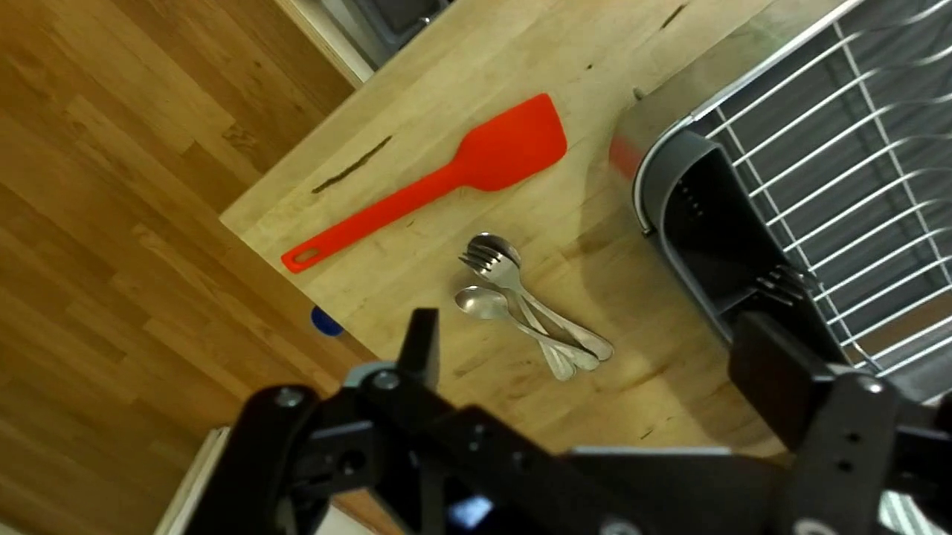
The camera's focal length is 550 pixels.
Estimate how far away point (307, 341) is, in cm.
160.5
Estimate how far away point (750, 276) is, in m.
0.34
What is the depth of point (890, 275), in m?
0.45
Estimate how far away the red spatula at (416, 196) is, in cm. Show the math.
Actual size ≈ 25.8 cm
Opposite edges: (285, 265), (559, 122)
Size in pixels = √((559 - 285)² + (265 - 122)²) = 309 px
Depth = focal length × actual size / size in pixels = 550 × 25.8 / 309 = 45.9 cm
